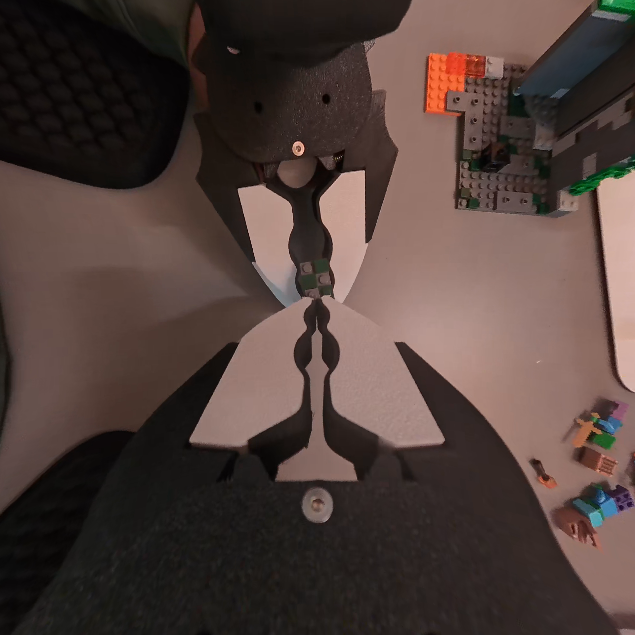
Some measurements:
Between pixel (109,95) and pixel (478,457), the one that lies farther from the camera is pixel (109,95).
Between pixel (90,584) and pixel (84,364), the one that lies farther from the camera is pixel (84,364).
Between pixel (600,530) and pixel (182,98), the one that lies farther from the camera is pixel (600,530).
